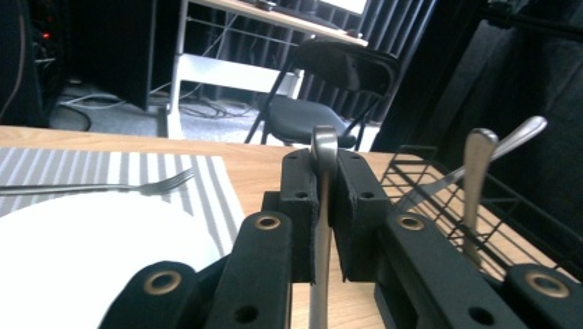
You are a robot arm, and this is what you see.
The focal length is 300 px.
pixel column 562, row 62 camera depth (millimeters):
1109
camera range to the table knife seen at column 322, row 156 (millimeters):
94
how much farther pixel column 55, row 16 is than pixel column 85, row 246 (millimeters):
1139
pixel column 267, row 117 camera range (millimeters):
1110
true distance pixel column 55, row 16 to the table knife seen at column 322, row 156 (millimeters):
1874
farthest of pixel column 84, row 18 and pixel column 214, row 49:
pixel column 214, row 49
pixel column 197, row 225 distance from viewpoint (millimeters):
329
